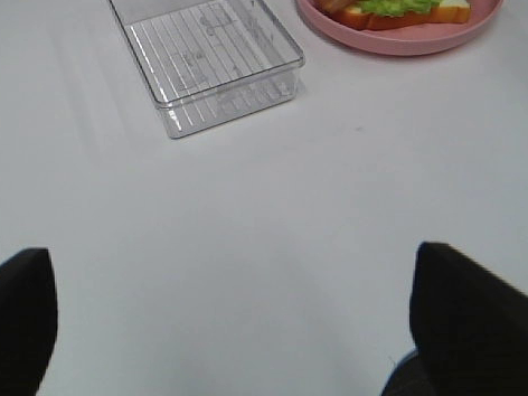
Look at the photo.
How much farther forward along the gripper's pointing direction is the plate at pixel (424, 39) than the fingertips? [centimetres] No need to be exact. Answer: 40 cm or so.
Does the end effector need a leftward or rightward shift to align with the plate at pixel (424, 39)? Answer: Right.
